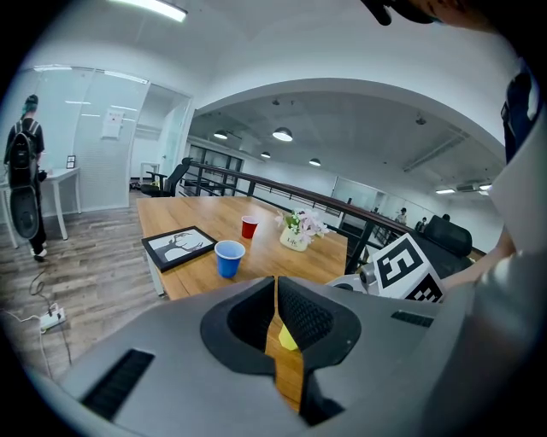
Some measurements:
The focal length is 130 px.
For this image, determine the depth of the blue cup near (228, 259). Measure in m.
0.28m.

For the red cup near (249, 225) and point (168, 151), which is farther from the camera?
Point (168, 151).

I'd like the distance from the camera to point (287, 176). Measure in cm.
592cm.

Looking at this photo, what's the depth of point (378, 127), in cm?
241cm.

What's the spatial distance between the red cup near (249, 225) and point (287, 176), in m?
5.79m.

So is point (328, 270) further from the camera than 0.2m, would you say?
Yes.

